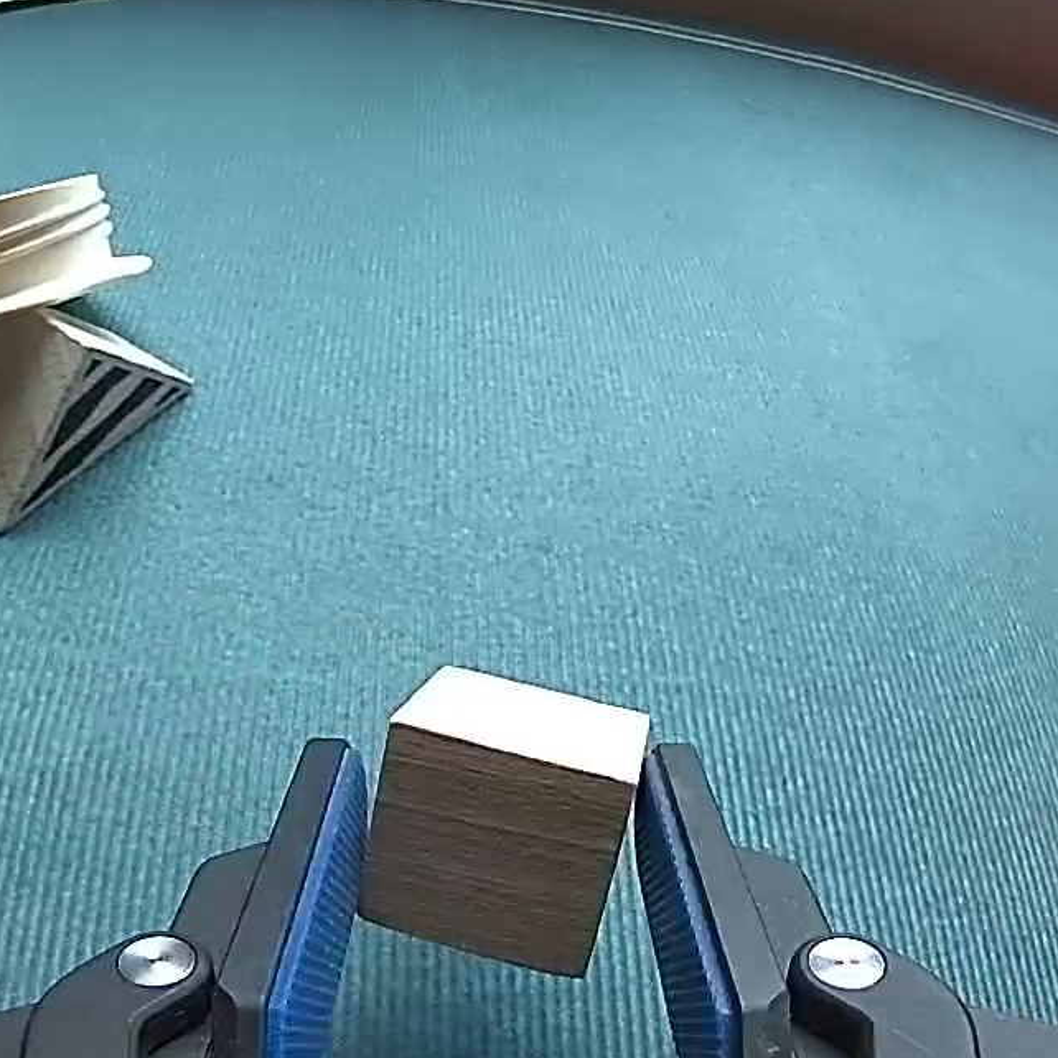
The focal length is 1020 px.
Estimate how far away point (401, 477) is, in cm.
21.1
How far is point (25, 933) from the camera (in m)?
0.13
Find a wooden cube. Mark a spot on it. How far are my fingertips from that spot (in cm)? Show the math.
Where the fingertips would meet: at (490, 766), depth ≈ 13.1 cm
Wooden cube: at (505, 839), depth ≈ 11.4 cm
Forward = object depth - fingertip depth = 11.4 - 13.1 = -1.7 cm
Right of the fingertips ≈ 0.2 cm
Down from the fingertips ≈ 0.5 cm
Total distance = √(forward² + right² + down²) = √((-1.7)² + 0.2² + 0.5²) = 1.8 cm
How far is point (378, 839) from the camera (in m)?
0.12
